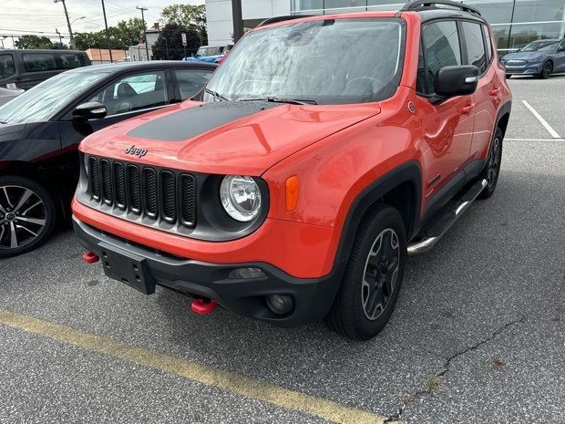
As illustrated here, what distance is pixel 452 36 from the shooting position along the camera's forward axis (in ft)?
11.5

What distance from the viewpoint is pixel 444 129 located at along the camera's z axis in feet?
10.0

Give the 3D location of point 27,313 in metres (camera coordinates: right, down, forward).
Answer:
(-1.74, 0.69, 3.07)

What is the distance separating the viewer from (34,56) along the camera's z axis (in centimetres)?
1184

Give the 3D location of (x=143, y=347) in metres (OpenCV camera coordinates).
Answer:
(-0.82, 0.80, 2.66)

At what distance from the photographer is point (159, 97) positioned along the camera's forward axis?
4997mm

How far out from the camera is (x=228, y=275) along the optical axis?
2.00 meters

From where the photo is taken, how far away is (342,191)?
205 cm

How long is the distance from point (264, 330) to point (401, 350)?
817 millimetres

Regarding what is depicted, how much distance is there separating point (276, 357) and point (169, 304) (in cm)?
94

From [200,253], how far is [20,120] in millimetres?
3221

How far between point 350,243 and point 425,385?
0.84 metres

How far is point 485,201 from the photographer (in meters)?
4.97

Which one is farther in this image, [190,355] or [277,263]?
[190,355]

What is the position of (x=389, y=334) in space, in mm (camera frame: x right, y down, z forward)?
(642, 732, 2703)

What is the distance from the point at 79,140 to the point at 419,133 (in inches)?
123

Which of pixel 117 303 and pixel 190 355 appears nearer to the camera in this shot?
pixel 190 355

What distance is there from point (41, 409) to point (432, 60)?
10.2 ft

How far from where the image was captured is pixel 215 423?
210 centimetres

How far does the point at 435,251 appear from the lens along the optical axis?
379cm

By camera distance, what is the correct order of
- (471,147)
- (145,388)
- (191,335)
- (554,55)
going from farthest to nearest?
1. (554,55)
2. (471,147)
3. (191,335)
4. (145,388)

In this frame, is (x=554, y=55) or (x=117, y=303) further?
(x=554, y=55)

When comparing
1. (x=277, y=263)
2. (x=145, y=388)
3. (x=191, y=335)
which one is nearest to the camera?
(x=277, y=263)
